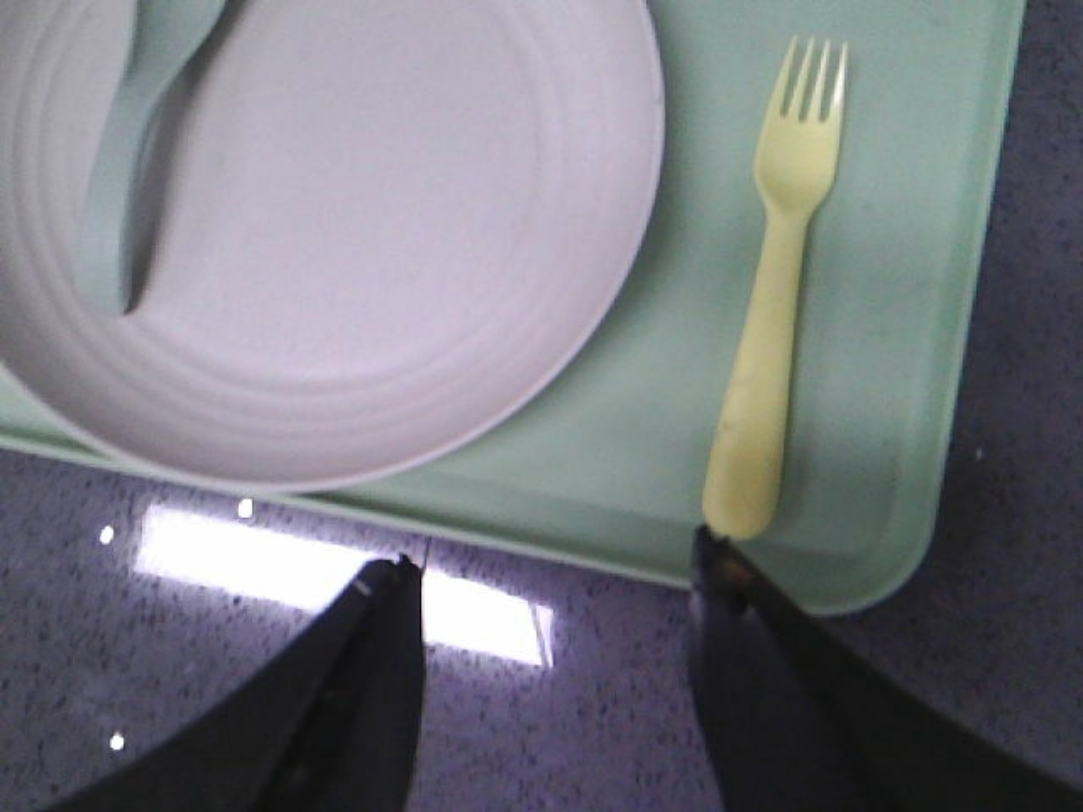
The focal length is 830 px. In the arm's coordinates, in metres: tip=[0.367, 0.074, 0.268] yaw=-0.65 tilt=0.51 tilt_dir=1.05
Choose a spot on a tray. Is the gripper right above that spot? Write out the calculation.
Tray: pixel (588, 481)
Going straight down, the gripper lands at: (587, 555)
Error right in the picture ≈ 0.002 m
Error up in the picture ≈ 0.023 m
Picture right, in the arm's axes = (cos(yaw), sin(yaw)) = (cos(-0.65), sin(-0.65)) = (0.796, -0.605)
Picture up, in the arm's axes = (-sin(yaw), cos(yaw)) = (0.605, 0.796)
Move = error right × picture right + error up × picture up = 0.002 × (0.796, -0.605) + 0.023 × (0.605, 0.796) = (0.016, 0.017) m
New position = tip + move = (0.367, 0.074) + (0.016, 0.017) = (0.383, 0.091) m
Length of the move = √(0.016² + 0.017²) = 0.023 m
Lined up (within 0.02 m)? 0.023 ≥ 0.02, so no
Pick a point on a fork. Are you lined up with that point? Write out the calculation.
Fork: pixel (799, 136)
Going straight down, the gripper lands at: (587, 555)
Error right in the picture ≈ 0.070 m
Error up in the picture ≈ 0.127 m
Picture right, in the arm's axes = (cos(yaw), sin(yaw)) = (cos(-0.65), sin(-0.65)) = (0.796, -0.605)
Picture up, in the arm's axes = (-sin(yaw), cos(yaw)) = (0.605, 0.796)
Move = error right × picture right + error up × picture up = 0.070 × (0.796, -0.605) + 0.127 × (0.605, 0.796) = (0.133, 0.059) m
New position = tip + move = (0.367, 0.074) + (0.133, 0.059) = (0.500, 0.133) m
Length of the move = √(0.133² + 0.059²) = 0.145 m
Lined up (within 0.02 m)? 0.145 ≥ 0.02, so no
